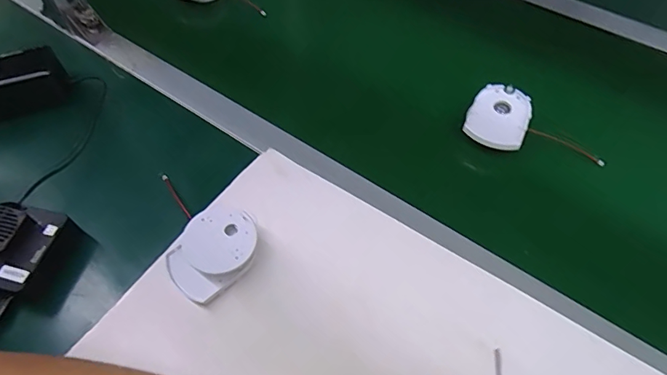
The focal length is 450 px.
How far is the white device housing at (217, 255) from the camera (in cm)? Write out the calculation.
Edges: (176, 286), (251, 215)
Real size: about 9.3 cm
Size in pixels = sqrt((251 - 176)^2 + (286 - 215)^2) = 103 px
Depth = focal length * real size / size in pixels = 450 * 9.3 / 103 = 40.6 cm
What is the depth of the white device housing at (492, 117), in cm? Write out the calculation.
Edges: (510, 85), (486, 146)
Real size: about 7.3 cm
Size in pixels = sqrt((510 - 486)^2 + (146 - 85)^2) = 66 px
Depth = focal length * real size / size in pixels = 450 * 7.3 / 66 = 49.8 cm
